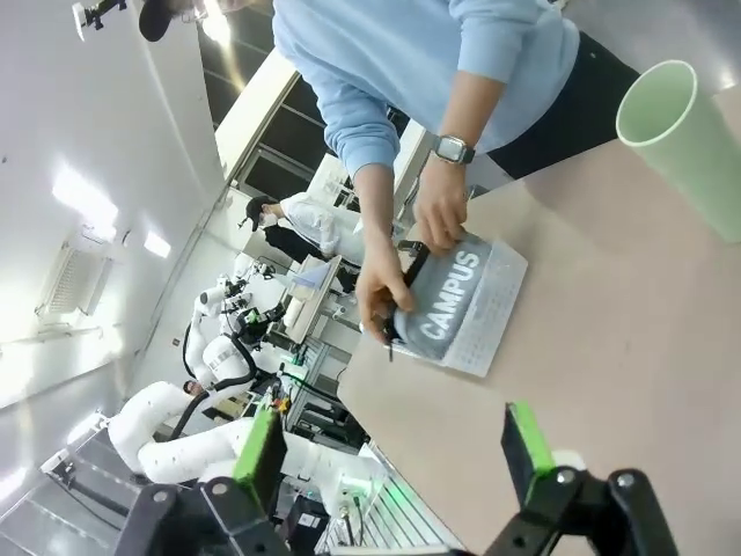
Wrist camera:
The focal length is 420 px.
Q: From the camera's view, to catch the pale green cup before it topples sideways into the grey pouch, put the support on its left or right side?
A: Left.
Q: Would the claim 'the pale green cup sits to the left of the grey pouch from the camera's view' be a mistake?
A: Yes.
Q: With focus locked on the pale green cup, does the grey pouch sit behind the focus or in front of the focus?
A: Behind the focus.
